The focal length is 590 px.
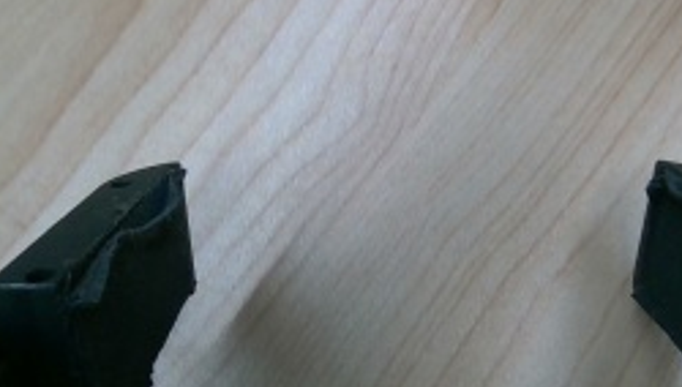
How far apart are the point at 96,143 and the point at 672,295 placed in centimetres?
11.5

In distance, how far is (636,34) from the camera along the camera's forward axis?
0.12 m

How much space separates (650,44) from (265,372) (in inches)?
3.90

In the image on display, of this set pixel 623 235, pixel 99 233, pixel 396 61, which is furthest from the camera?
pixel 396 61

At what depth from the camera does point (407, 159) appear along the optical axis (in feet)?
0.38

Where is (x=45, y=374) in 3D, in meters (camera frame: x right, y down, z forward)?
(-0.034, 0.021, 0.069)

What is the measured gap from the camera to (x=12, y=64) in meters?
0.14

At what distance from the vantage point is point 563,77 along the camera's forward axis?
11.8 centimetres

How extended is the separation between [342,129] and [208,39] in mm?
39

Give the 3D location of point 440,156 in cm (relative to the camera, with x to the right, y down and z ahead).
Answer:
(2.0, -0.7, 11.6)

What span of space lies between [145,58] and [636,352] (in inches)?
4.62

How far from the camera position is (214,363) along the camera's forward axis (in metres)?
0.11

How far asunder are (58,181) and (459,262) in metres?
0.09

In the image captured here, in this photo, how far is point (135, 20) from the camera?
5.59 inches

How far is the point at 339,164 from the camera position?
119mm

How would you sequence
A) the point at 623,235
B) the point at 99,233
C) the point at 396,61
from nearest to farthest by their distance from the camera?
1. the point at 99,233
2. the point at 623,235
3. the point at 396,61

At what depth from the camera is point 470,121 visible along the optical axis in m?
0.12

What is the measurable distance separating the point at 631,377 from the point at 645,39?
6.7 cm

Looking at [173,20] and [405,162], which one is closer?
[405,162]

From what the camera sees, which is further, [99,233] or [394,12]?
[394,12]

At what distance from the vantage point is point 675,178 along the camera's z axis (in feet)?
0.28

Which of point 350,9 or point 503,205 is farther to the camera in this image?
point 350,9

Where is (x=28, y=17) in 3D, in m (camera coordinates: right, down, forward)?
(-0.075, -0.042, 0.148)
